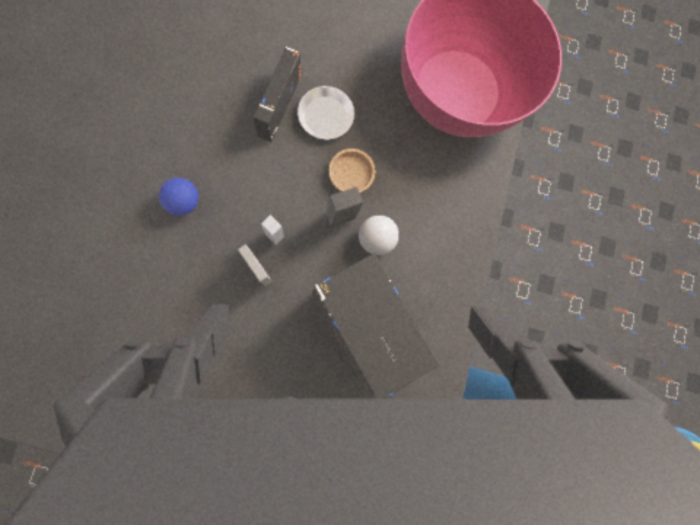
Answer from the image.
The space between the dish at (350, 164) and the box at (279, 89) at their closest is 7.3cm.
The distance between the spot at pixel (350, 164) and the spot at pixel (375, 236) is 10.2cm.
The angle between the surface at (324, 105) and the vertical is 89°.
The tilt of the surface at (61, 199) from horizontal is 0°.
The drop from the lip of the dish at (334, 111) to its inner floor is 0.9cm.
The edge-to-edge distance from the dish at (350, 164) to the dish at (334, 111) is 1.7cm.
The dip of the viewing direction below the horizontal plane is 80°.
